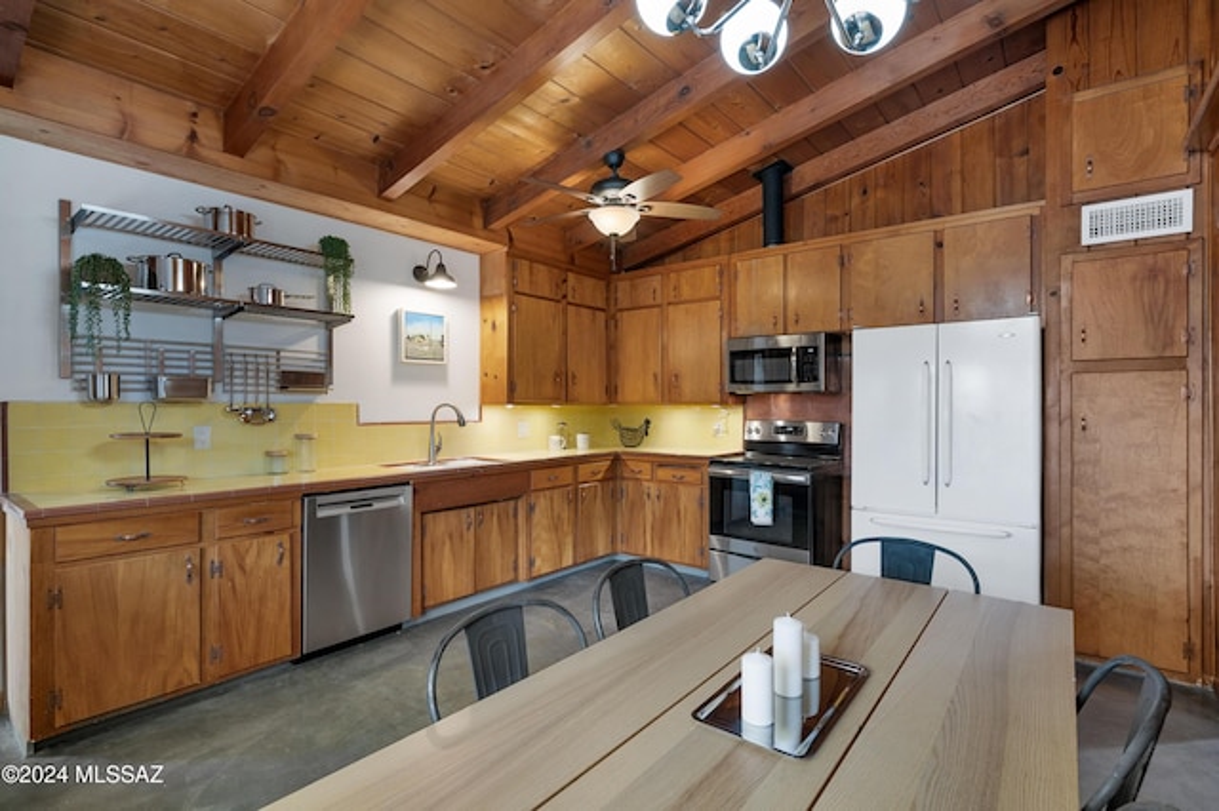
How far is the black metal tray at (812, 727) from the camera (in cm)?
119.7
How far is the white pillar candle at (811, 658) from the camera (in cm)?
132.4
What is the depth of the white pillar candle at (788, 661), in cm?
126.8
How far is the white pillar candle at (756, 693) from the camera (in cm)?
114.8
